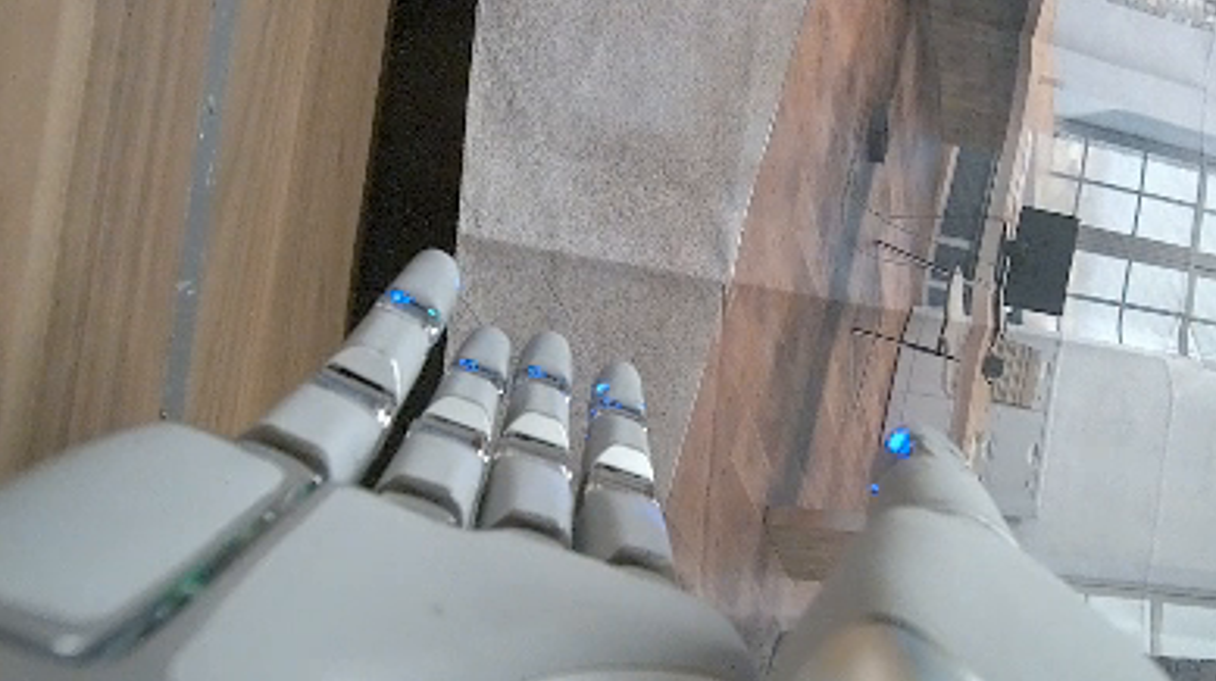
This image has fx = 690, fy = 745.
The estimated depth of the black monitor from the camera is 566 millimetres.
